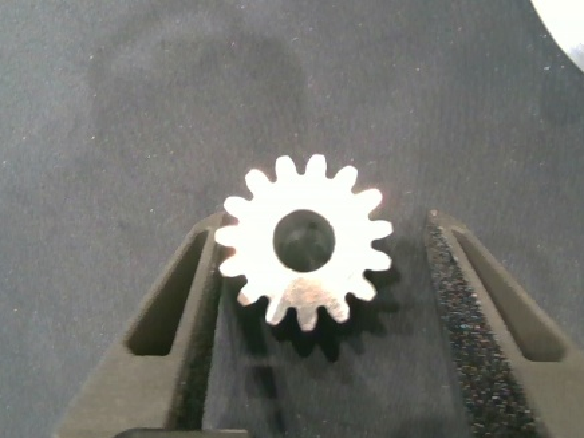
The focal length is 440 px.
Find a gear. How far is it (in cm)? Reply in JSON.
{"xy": [306, 232], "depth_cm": 11.5}
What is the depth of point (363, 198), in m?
0.10
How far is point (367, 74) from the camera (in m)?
0.13
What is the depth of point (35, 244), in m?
0.13
